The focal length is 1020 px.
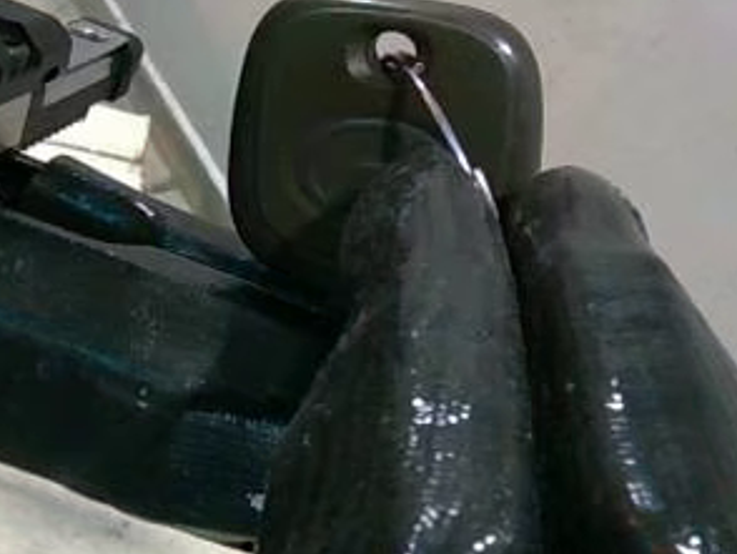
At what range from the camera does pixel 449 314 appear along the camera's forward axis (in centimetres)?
6.9

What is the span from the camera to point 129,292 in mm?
122

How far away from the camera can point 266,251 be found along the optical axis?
0.12 meters

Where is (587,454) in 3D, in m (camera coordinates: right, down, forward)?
(0.013, 0.011, 0.062)

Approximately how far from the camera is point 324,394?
2.65 inches

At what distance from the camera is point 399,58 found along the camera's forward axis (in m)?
0.12

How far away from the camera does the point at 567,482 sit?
6.2 centimetres

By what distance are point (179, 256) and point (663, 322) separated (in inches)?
3.12

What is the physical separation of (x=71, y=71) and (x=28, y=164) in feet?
0.05

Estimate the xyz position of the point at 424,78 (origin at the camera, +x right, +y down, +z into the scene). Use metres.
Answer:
(0.007, -0.023, 0.118)

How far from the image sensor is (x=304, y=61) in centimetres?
11.8

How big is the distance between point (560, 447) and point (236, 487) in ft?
0.19

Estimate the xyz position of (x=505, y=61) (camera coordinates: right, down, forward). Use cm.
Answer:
(1.6, -2.5, 11.6)

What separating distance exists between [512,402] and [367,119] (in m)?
0.06

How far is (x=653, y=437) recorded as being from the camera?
61 mm

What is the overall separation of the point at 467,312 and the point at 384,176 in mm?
38

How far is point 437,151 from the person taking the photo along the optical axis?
0.12 m
